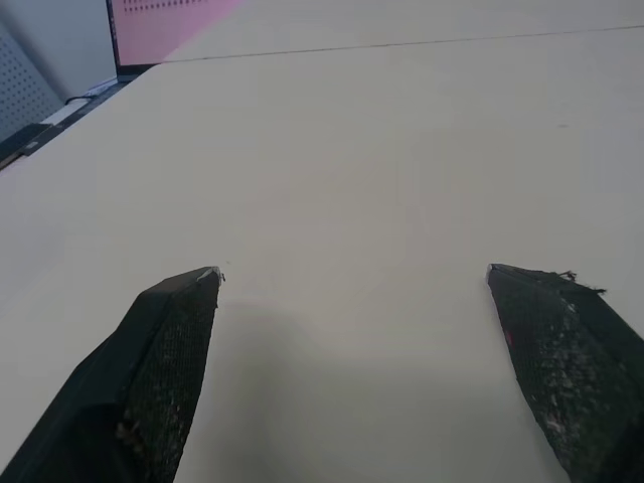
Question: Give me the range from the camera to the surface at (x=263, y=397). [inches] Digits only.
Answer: 3.9

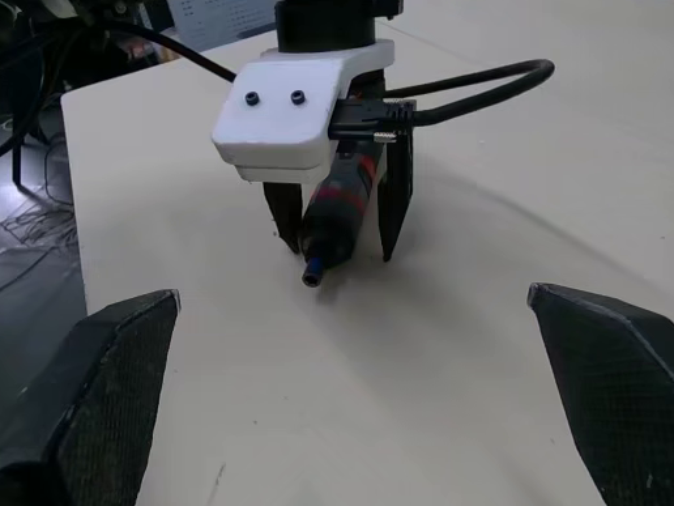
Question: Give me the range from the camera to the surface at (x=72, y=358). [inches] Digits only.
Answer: 2.6

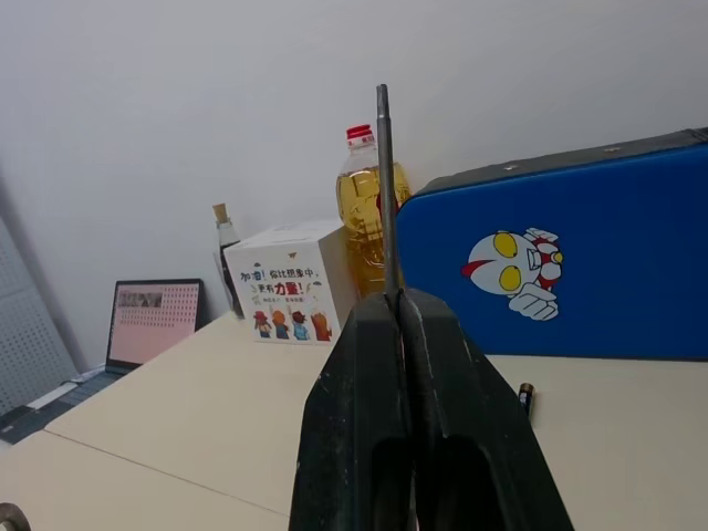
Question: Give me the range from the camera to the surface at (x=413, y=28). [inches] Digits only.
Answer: 21.3

